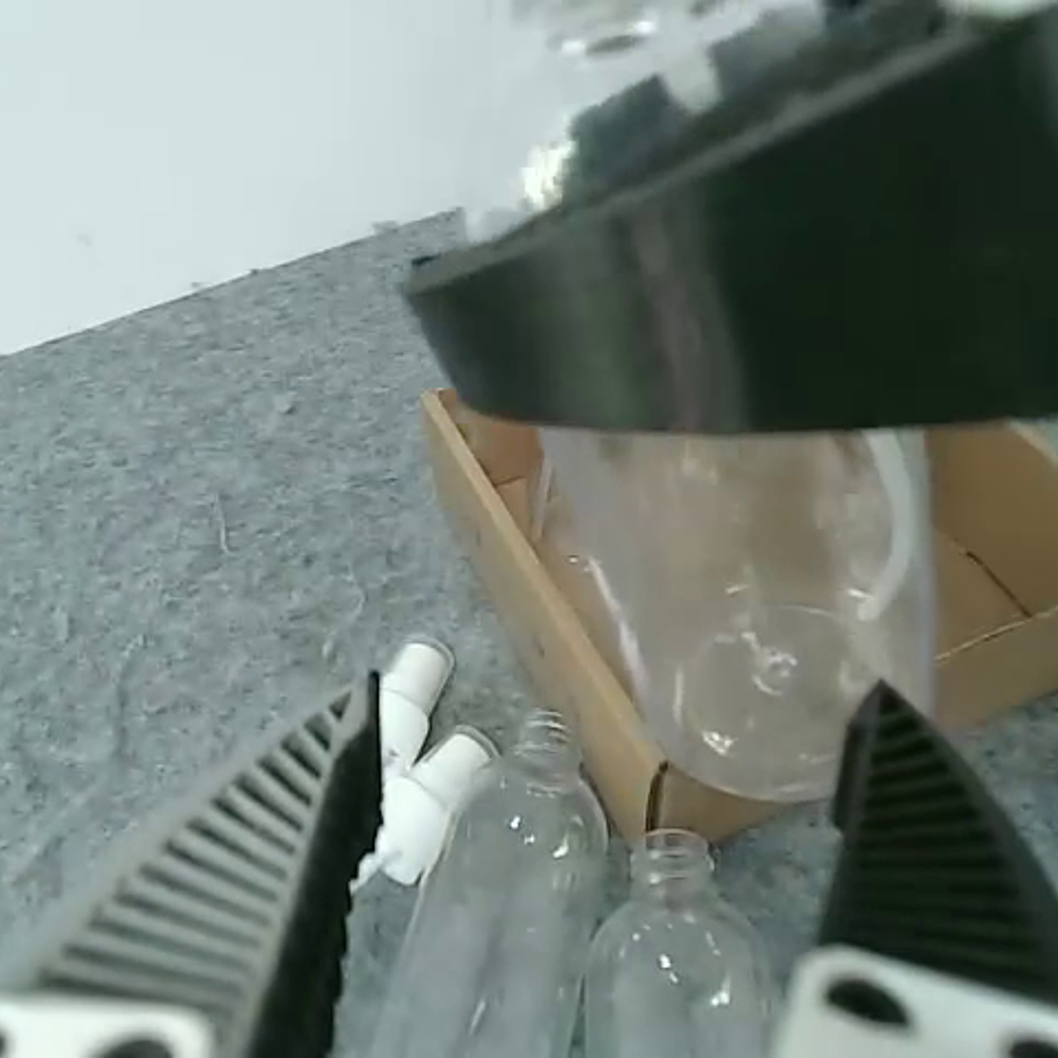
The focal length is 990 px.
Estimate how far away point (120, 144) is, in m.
0.41
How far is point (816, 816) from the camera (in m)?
0.24
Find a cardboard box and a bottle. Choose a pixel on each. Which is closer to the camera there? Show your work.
Cardboard box: at (1048, 571), depth ≈ 26.9 cm
Bottle: at (679, 986), depth ≈ 22.2 cm
Compare the depths: 22.2 < 26.9
Closer to the camera: bottle
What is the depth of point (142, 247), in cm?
44.3
